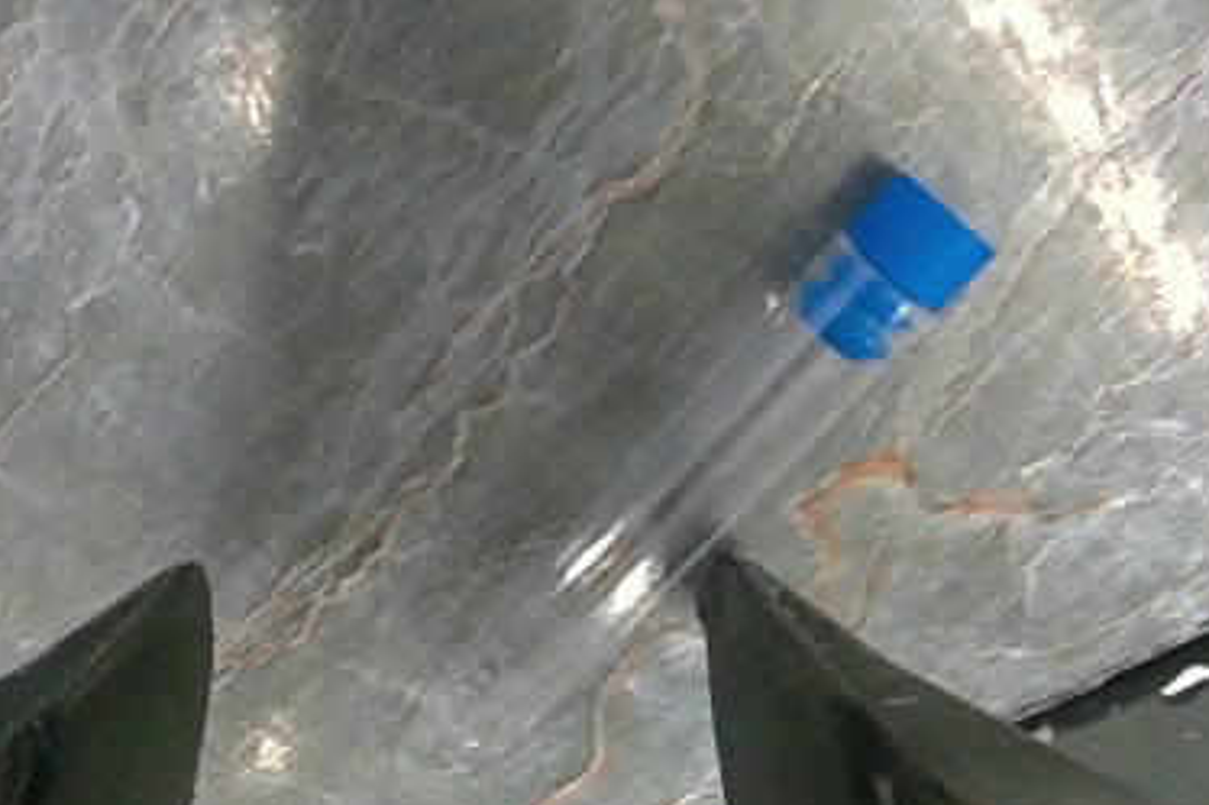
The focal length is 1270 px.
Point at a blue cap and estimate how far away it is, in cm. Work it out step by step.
Pixel: (909, 234)
Edge pixels: (871, 202), (965, 287)
Apparent size = sqrt((965 - 871)**2 + (287 - 202)**2) = 127 px
Actual size ~ 1.3 cm
Distance = focal length * actual size / apparent size = 1270 * 1.3 / 127 = 13.0 cm
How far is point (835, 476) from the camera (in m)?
0.144
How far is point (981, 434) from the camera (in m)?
0.141
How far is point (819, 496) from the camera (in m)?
0.146
